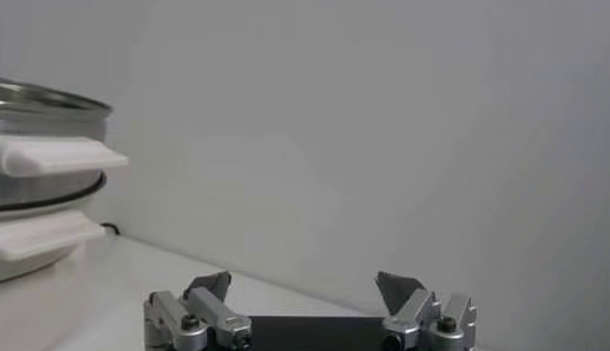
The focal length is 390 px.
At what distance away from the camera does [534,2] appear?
1.565 ft

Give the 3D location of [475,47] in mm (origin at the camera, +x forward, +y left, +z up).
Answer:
(495, -212, 158)

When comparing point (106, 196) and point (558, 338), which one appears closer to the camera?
point (558, 338)

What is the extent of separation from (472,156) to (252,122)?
0.303 m

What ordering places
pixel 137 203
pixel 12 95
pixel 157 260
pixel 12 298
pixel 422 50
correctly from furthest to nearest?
pixel 137 203, pixel 157 260, pixel 422 50, pixel 12 95, pixel 12 298

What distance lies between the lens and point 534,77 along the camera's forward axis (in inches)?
19.11

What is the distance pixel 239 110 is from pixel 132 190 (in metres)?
0.223

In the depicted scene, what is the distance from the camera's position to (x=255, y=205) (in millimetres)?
575

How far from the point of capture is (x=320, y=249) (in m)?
0.563

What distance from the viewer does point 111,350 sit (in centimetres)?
35.6

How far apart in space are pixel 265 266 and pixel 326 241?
0.103 meters

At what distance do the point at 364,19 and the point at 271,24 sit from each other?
0.425ft

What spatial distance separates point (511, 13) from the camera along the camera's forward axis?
48.3cm

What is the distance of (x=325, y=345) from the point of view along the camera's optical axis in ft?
0.478

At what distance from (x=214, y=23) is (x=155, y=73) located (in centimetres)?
12.3

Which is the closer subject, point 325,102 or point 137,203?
point 325,102

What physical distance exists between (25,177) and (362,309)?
45.3 centimetres

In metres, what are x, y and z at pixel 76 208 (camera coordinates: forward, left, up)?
(0.309, 0.190, -0.027)

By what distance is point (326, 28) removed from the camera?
531 mm

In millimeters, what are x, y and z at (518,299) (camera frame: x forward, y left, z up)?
(519, -283, -165)

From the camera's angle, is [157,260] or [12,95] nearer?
[12,95]

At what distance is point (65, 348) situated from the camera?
1.122 feet

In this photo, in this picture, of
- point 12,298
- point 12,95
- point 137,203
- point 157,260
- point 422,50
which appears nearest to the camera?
point 12,298
